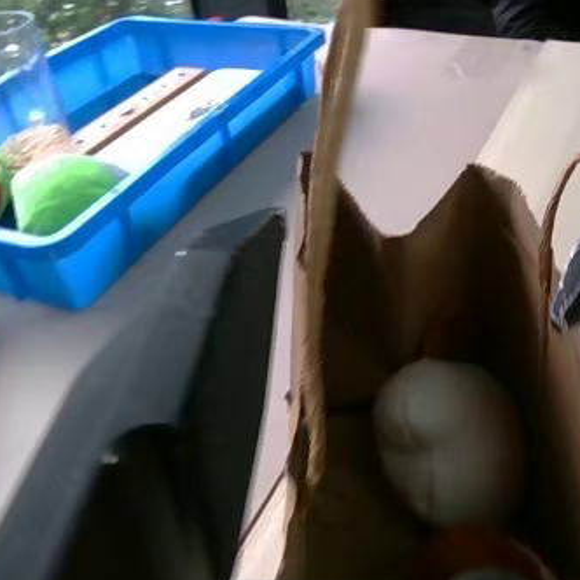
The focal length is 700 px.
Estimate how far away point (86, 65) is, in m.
0.64
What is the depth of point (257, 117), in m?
0.55
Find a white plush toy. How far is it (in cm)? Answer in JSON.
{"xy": [448, 439], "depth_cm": 22.9}
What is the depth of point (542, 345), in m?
0.22
